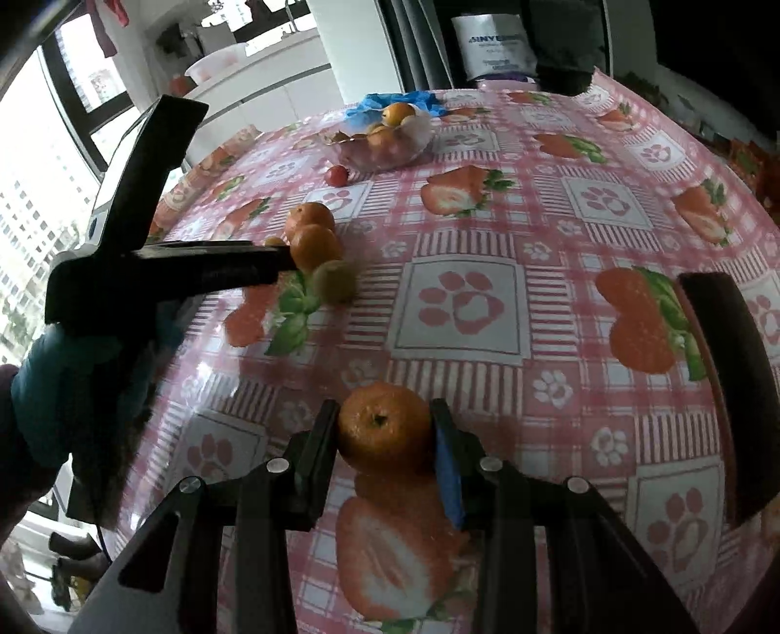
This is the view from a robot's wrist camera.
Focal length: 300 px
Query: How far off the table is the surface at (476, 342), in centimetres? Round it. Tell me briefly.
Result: It's 0 centimetres up.
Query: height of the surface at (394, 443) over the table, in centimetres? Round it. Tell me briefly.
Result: It's 3 centimetres up.
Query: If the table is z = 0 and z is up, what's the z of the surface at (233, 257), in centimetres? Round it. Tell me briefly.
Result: Its height is 7 centimetres.
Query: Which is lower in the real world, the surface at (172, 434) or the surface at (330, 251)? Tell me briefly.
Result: The surface at (172, 434) is lower.
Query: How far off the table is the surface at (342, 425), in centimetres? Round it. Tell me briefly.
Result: Its height is 3 centimetres.
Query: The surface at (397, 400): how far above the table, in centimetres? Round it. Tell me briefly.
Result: It's 3 centimetres up.
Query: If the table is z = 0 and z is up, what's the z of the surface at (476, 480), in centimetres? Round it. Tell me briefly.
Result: Its height is 5 centimetres.
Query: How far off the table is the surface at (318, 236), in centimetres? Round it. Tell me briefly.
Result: Its height is 3 centimetres.
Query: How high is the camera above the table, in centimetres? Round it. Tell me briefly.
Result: The camera is at 13 centimetres.
